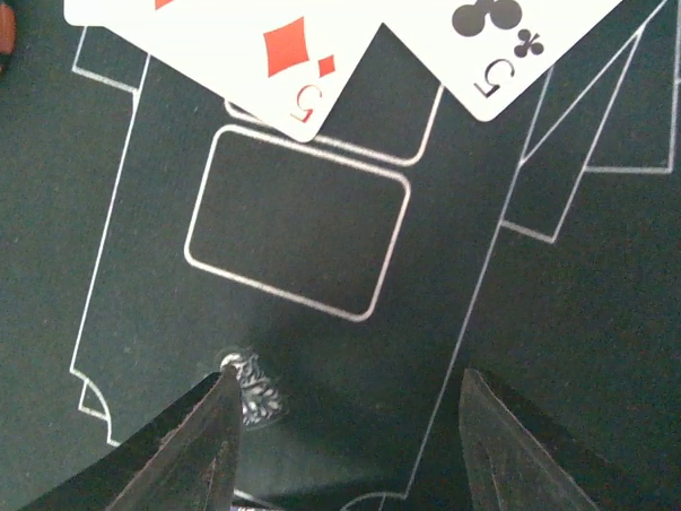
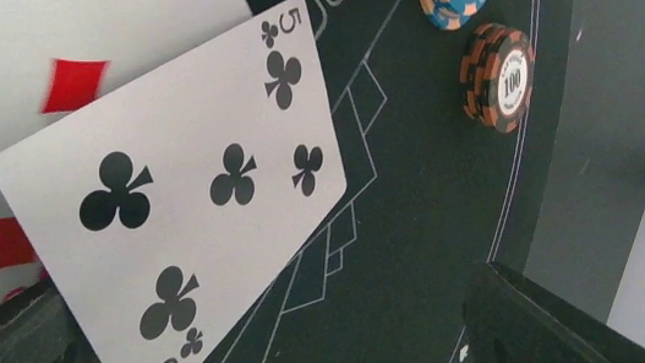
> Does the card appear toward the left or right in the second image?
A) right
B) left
B
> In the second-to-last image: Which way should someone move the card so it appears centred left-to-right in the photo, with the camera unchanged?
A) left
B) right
A
